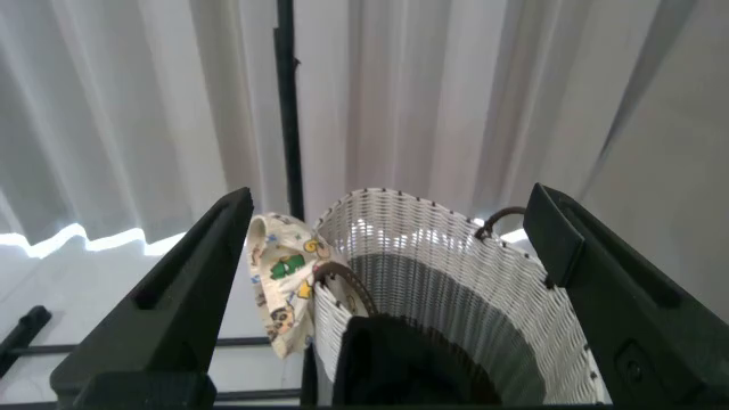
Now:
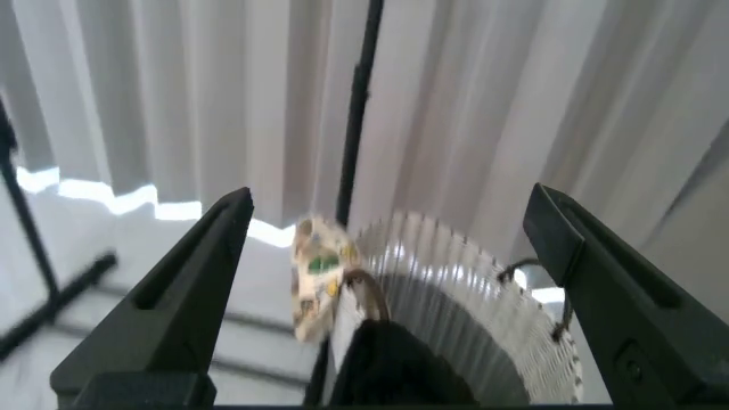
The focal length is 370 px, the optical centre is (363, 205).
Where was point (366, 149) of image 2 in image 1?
[307, 131]
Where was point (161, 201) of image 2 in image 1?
[91, 237]
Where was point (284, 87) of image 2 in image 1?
[200, 79]
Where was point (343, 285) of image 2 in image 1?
[315, 283]
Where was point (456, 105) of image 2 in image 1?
[391, 65]
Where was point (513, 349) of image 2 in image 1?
[505, 304]
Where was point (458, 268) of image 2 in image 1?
[431, 234]
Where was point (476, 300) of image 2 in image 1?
[457, 262]
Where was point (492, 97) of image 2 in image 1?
[427, 50]
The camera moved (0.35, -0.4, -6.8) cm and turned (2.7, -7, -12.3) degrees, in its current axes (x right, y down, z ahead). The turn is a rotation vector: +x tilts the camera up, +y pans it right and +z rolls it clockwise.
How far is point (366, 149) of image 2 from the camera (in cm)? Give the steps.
Same point in image 1: (307, 131)
Lens distortion: small
Corrected for the turn = (307, 131) rotated by (-2.7, 7, 12.3) degrees = (367, 144)
Disparity in y = 144 − 149 = -5 px, too small to triangulate
Estimated depth ≈ 106.9 cm
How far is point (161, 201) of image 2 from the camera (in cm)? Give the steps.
Same point in image 1: (91, 237)
Lens distortion: small
Corrected for the turn = (91, 237) rotated by (-2.7, 7, 12.3) degrees = (152, 202)
Disparity in x = 152 − 161 = -9 px, too small to triangulate
Estimated depth ≈ 126.8 cm
